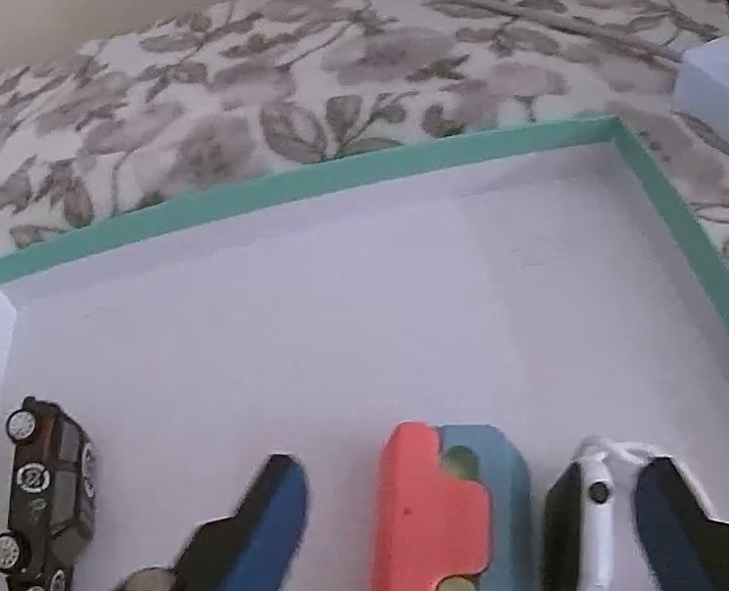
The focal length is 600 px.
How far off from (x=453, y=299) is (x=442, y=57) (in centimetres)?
17.1

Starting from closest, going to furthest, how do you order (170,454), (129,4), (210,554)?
(210,554) → (170,454) → (129,4)

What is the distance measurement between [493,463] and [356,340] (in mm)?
73

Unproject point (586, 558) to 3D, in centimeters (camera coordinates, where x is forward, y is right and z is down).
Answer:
(12.3, 5.0, 6.1)

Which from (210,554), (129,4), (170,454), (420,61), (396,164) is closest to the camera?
(210,554)

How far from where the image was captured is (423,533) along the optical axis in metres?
0.146

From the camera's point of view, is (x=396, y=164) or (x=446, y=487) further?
(x=396, y=164)

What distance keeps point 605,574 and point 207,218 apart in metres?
0.192

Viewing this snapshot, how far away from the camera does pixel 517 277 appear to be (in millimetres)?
216

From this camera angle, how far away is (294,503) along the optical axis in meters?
0.109

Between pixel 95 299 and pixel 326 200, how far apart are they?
0.110 metres

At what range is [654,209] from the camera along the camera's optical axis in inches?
8.27

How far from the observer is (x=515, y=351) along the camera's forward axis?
0.197 m

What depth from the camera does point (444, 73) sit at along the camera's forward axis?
12.14 inches

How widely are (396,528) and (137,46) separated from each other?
39.5 cm

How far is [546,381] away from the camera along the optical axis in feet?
0.619

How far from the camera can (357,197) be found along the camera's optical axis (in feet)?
0.786

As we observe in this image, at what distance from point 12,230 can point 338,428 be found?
0.228m

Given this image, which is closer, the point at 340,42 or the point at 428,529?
the point at 428,529

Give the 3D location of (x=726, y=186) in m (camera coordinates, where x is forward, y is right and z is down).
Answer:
(0.231, 0.159, -0.050)

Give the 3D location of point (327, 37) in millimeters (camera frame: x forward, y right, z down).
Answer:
(353, -27, -160)

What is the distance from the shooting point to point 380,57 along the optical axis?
12.92 inches

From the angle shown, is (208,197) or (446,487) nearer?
(446,487)
